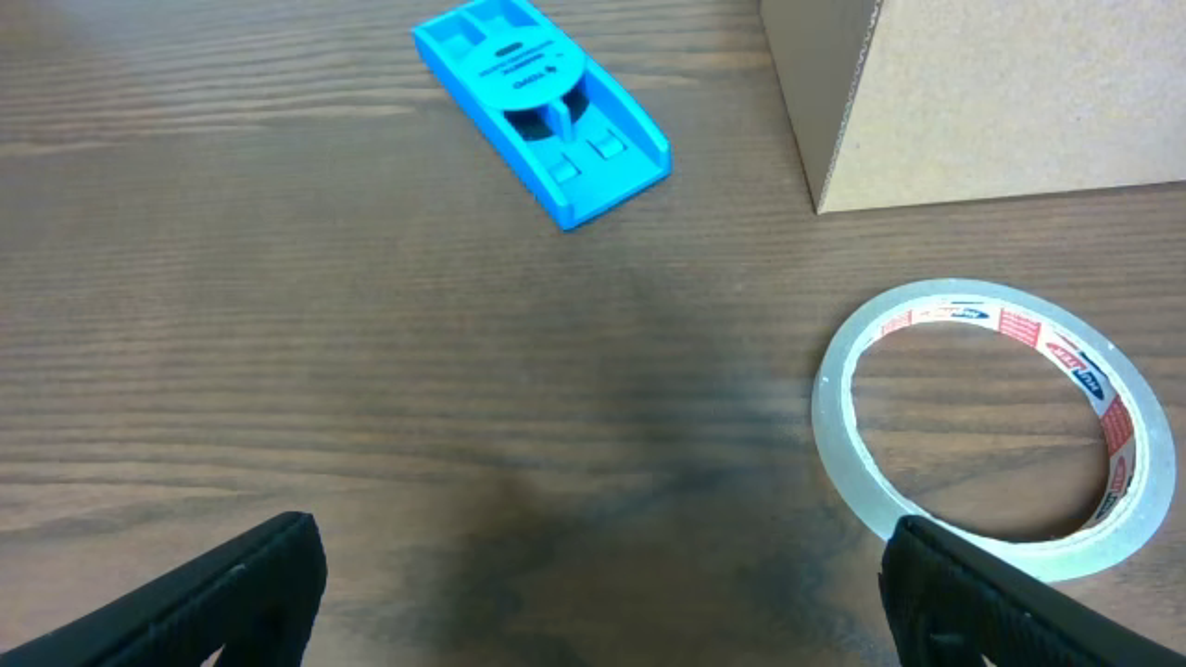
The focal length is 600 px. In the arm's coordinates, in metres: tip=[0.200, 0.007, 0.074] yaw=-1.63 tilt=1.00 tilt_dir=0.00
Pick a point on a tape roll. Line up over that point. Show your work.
Tape roll: at (983, 304)
Where the gripper would land: (623, 610)
Error right in the picture ≈ 0.119 m
Error up in the picture ≈ 0.087 m
Picture right, in the arm's axes = (cos(yaw), sin(yaw)) = (cos(-1.63), sin(-1.63)) = (-0.059, -0.998)
Picture up, in the arm's axes = (-sin(yaw), cos(yaw)) = (0.998, -0.059)
Move = error right × picture right + error up × picture up = 0.119 × (-0.059, -0.998) + 0.087 × (0.998, -0.059) = (0.080, -0.124) m
Target = tip + move = (0.200, 0.007) + (0.080, -0.124) = (0.280, -0.117) m
Distance to move = √(0.080² + (-0.124)²) = 0.148 m
Lined up already (within 0.02 m)? 0.148 ≥ 0.02, so no
